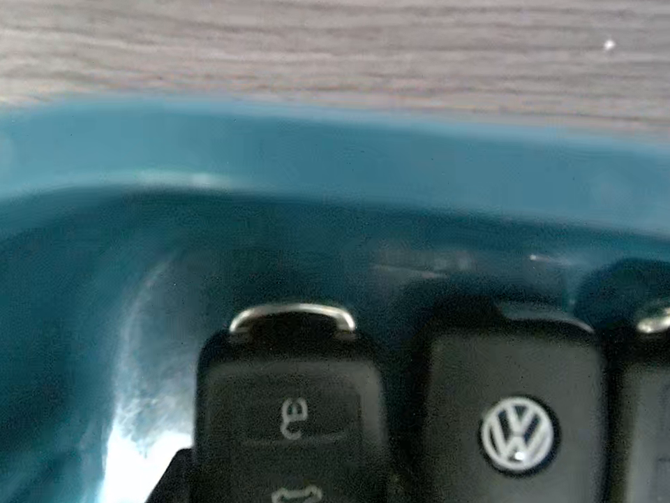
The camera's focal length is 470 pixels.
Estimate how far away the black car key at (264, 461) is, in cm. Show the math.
Real size: about 3.1 cm
Opposite edges: (195, 461), (387, 461)
Apparent size = 387 - 195 = 192 px
Depth = focal length * real size / apparent size = 470 * 3.1 / 192 = 7.6 cm
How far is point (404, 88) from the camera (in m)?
0.09
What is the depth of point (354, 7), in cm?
9.2
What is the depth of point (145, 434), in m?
0.10
